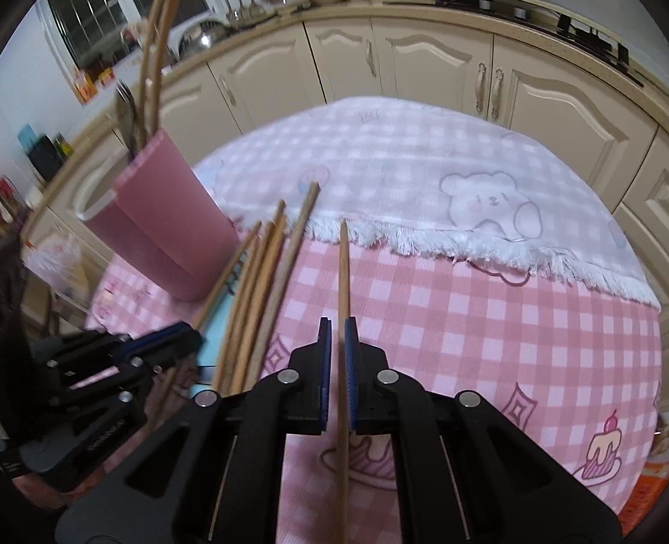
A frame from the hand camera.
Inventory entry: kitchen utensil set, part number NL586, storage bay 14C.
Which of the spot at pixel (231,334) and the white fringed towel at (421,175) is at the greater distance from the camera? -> white fringed towel at (421,175)
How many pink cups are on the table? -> There is one pink cup on the table.
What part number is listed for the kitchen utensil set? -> NL586
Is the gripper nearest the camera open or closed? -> Nearly closed
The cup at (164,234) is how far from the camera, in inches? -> 5.3
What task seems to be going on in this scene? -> Thin wooden sticks that look like chopsticks seem to be being picked up and sorted, perhaps into or out of the cup.
